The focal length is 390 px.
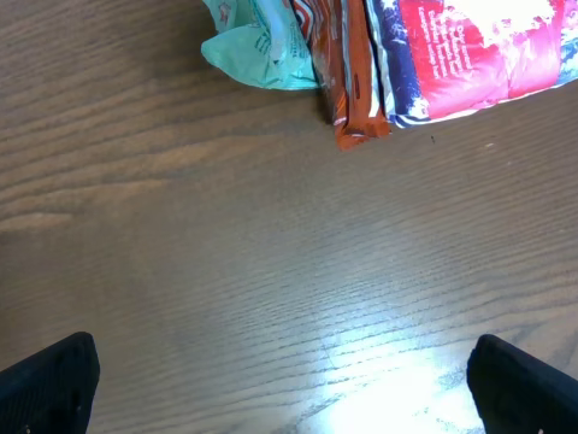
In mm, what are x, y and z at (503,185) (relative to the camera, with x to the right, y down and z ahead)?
(144, -21, 265)

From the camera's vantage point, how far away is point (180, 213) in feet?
0.89

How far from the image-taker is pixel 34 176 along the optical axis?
27.2 centimetres

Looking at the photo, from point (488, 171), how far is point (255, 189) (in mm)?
157

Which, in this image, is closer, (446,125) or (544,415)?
(544,415)

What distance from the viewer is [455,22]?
0.691ft

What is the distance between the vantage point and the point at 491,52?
0.21 metres

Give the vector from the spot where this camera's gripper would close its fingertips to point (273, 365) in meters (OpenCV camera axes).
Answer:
(-0.008, 0.072, 0.182)

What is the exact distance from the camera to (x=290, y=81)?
249 millimetres

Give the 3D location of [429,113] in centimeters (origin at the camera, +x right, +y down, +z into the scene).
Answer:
(7.9, -5.8, 22.3)

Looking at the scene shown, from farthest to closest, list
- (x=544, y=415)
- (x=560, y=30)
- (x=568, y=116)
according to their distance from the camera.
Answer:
(x=568, y=116) → (x=560, y=30) → (x=544, y=415)

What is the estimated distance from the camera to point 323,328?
274 mm

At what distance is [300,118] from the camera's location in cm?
26.6

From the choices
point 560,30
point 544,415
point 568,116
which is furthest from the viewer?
point 568,116

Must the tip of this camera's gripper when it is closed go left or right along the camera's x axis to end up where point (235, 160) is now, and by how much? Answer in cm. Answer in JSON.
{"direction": "left", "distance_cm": 3.4}

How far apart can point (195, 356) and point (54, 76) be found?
0.22 m

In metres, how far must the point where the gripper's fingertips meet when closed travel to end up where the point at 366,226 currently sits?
0.18

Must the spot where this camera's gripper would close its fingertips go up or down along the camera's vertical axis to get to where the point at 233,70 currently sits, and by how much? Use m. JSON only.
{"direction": "up", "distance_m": 0.122}

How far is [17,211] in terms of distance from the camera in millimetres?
274

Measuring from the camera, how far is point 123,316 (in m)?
0.28

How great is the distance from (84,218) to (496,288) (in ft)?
0.96

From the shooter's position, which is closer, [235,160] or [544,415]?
[544,415]

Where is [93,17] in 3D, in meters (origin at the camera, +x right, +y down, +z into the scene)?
(-0.136, -0.138, 0.265)

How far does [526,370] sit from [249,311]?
216mm

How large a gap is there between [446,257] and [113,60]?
266 mm

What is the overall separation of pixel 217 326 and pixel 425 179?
0.18m

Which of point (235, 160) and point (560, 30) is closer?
point (560, 30)
